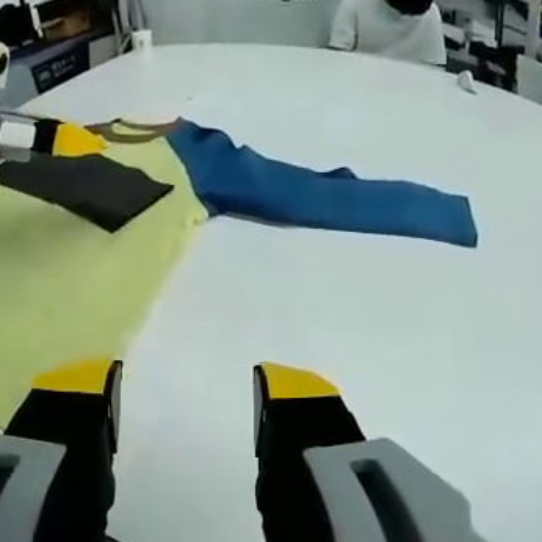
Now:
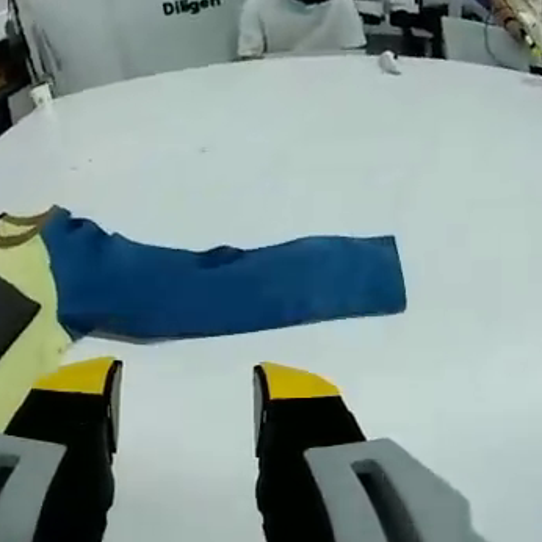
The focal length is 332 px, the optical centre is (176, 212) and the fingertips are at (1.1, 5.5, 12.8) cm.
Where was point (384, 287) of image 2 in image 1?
[460, 228]
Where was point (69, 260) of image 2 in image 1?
[201, 157]
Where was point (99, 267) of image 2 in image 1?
[231, 166]
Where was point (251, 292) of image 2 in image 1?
[362, 206]
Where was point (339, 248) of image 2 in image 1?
[427, 193]
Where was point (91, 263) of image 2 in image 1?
[224, 162]
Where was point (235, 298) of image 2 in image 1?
[351, 207]
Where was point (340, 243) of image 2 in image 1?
[428, 191]
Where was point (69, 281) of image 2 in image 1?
[203, 172]
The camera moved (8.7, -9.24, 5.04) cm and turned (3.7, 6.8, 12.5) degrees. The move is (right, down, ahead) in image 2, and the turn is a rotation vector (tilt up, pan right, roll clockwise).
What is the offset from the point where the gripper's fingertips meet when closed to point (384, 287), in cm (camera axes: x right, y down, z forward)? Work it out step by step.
Same point in image 1: (460, 228)
Lens distortion: too large to triangulate
Estimated depth ≈ 23.7 cm
Right of the camera ≈ 17.7 cm
Down from the camera ≈ 6.4 cm
From the fingertips = (right, down, depth) - fingertips = (17.7, 6.4, 23.7) - (1.1, 5.5, 12.8) = (16.6, 0.9, 10.9) cm
Between the fingers? no
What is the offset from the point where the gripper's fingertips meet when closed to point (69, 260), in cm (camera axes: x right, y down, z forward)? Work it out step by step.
Same point in image 1: (201, 157)
Lens distortion: small
Without the rotation = (201, 157) rotated by (-3.7, -6.8, -12.5) degrees = (152, 179)
Disparity in x = 152 - 69 = 83 px
Pixels from centre = 152 - 176 = -24 px
Depth = (focal length * move right - pixels from centre * move ahead) / disparity = (332 * 8.7 - (-24) * 5.04) / 83 = (2888.4 - (-120.96)) / 83 = 3009.36 / 83 = 36.3 cm
Right of the camera ≈ -12.2 cm
Down from the camera ≈ 5.5 cm
From the fingertips = (right, down, depth) - fingertips = (-12.2, 5.5, 36.3) - (1.1, 5.5, 12.8) = (-13.3, 0.0, 23.5) cm
Between the fingers? no
